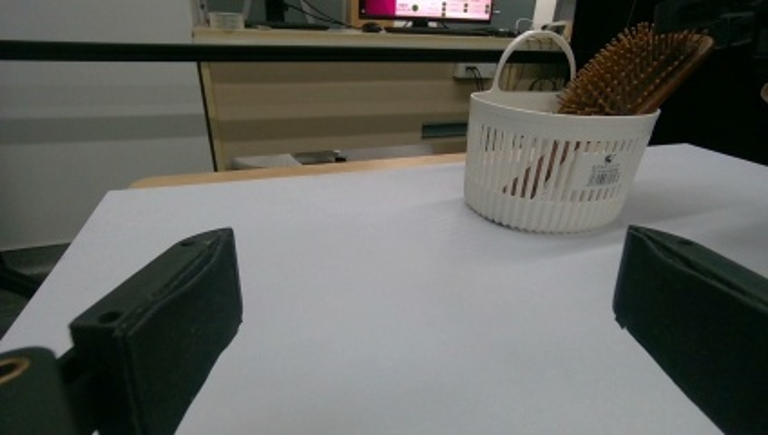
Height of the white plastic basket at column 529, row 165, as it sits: 100 millimetres
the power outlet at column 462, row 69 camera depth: 1535 millimetres
